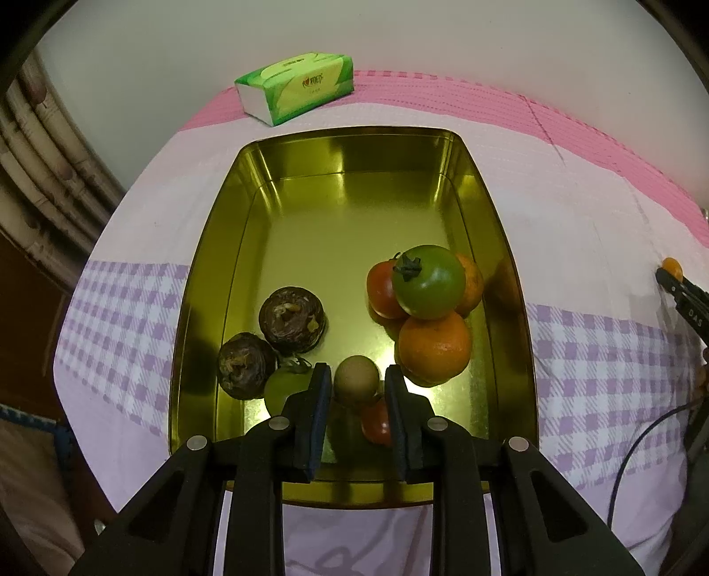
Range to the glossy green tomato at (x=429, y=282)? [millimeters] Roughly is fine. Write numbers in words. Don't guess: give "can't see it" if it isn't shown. one hundred thirteen millimetres
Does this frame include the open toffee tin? no
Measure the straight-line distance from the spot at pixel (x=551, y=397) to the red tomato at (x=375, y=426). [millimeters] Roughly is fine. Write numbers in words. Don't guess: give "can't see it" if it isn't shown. one hundred seventeen millimetres
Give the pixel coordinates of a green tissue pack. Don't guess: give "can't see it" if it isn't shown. (x=296, y=87)
